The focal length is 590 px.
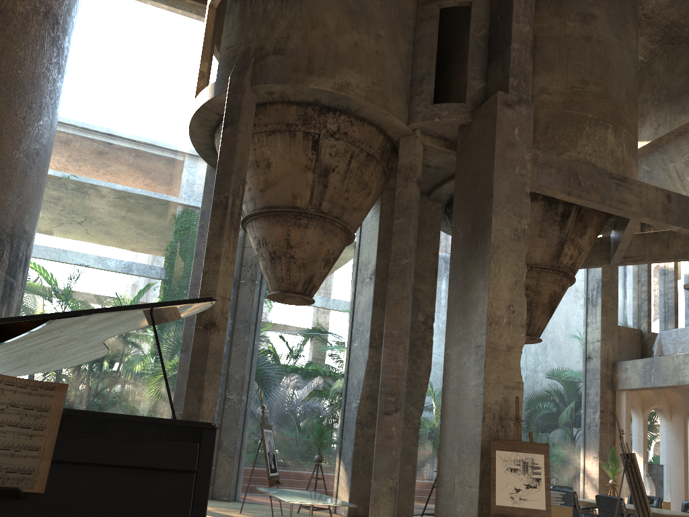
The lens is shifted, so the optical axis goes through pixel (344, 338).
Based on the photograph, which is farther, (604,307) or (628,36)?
(604,307)

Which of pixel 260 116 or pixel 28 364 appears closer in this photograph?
pixel 28 364

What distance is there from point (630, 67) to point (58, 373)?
36.4 m

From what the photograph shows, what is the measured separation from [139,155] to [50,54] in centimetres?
4158

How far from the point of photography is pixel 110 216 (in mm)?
46377

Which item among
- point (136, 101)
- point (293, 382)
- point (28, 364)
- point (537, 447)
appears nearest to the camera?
point (28, 364)

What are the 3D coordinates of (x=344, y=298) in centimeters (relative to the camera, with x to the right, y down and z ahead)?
(2, -180, 2666)

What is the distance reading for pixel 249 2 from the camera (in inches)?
357

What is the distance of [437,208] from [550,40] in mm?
3544

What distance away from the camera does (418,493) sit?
41.6 m

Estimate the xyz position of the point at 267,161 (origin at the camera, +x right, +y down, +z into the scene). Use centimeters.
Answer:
(-121, -279, 932)

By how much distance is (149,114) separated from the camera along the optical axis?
2586cm

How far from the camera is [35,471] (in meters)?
1.21

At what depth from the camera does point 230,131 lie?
852 cm

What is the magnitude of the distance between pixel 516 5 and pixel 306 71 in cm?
331

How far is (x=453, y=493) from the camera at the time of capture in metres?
8.00

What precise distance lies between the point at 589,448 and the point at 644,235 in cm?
555

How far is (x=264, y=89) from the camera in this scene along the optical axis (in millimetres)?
8748

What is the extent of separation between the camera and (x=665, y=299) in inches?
648

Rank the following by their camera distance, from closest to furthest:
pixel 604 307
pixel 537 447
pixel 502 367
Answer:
pixel 537 447 < pixel 502 367 < pixel 604 307

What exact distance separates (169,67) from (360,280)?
19602 millimetres

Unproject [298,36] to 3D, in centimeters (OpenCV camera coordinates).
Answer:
(-68, -446, 872)
